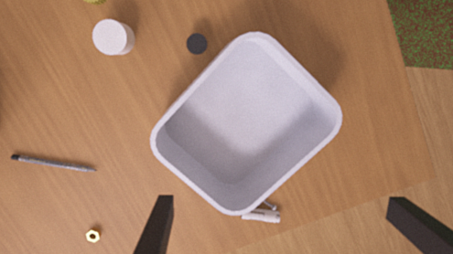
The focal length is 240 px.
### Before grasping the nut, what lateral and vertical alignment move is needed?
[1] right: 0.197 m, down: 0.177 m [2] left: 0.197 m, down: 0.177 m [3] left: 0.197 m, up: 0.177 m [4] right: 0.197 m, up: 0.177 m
2

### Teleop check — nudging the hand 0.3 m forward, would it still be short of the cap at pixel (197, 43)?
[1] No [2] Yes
1

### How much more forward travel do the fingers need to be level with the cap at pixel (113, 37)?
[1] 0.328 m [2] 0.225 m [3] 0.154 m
3

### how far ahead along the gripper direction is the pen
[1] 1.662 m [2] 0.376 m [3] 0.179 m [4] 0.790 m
3

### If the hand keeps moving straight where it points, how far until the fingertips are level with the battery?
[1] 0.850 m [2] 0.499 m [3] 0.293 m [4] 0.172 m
4

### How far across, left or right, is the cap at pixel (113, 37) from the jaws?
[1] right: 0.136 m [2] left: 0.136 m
2

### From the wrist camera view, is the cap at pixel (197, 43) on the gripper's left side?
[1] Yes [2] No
1

